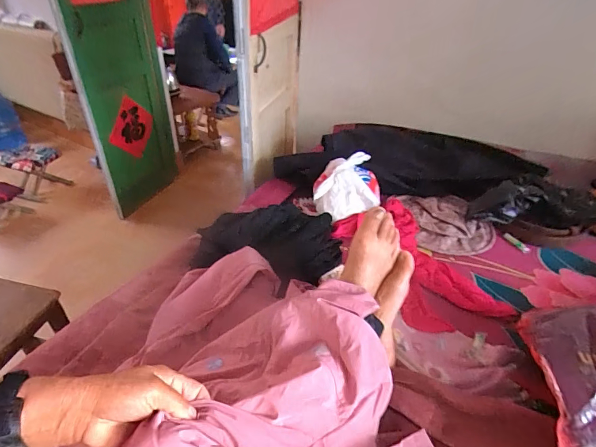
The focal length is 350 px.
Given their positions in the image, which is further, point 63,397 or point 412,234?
point 412,234

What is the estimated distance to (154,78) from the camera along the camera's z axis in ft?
6.95

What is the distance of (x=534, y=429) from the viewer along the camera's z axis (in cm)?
49.4

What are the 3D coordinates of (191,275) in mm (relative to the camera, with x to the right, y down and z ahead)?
(-225, 110, 726)

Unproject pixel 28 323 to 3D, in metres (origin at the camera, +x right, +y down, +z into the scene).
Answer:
(-0.734, 0.274, 0.911)

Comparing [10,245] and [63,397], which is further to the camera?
[10,245]

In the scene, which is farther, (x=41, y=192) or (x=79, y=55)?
(x=41, y=192)

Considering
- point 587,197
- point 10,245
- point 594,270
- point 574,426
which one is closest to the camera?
point 574,426

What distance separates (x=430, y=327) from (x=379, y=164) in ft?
1.89

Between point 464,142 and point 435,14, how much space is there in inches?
14.81

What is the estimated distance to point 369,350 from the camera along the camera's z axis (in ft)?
1.59

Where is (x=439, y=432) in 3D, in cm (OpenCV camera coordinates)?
(20.4, 30.4, 52.9)

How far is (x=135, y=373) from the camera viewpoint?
1.091 ft

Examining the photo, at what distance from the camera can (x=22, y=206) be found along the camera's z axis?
2155mm

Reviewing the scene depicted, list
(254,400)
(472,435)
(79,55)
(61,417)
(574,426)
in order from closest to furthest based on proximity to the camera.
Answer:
(61,417) → (254,400) → (574,426) → (472,435) → (79,55)

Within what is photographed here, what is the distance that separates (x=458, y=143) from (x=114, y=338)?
42.36 inches

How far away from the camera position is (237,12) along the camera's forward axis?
0.89 meters

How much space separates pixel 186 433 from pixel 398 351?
1.368 ft

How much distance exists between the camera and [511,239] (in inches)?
37.61

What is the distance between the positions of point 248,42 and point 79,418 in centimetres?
97.4

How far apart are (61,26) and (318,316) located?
170.5 centimetres

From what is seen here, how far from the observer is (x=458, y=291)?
0.80 metres

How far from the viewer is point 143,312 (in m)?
0.69
